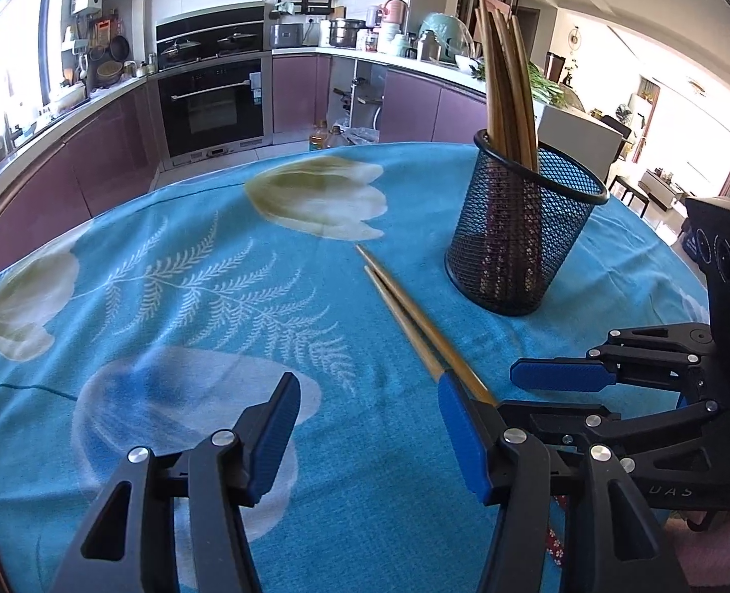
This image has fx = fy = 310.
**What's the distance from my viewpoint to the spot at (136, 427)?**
About 113 mm

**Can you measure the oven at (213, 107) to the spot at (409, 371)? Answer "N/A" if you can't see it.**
About 2327 mm

